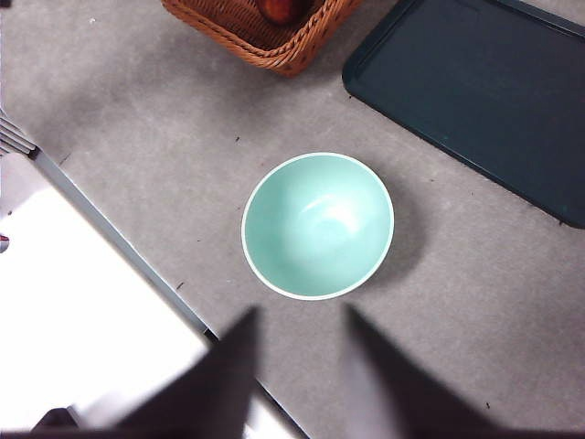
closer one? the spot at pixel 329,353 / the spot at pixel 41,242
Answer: The spot at pixel 329,353
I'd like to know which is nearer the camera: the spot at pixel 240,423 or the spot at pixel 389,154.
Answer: The spot at pixel 240,423
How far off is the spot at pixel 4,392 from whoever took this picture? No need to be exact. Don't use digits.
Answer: Forty centimetres
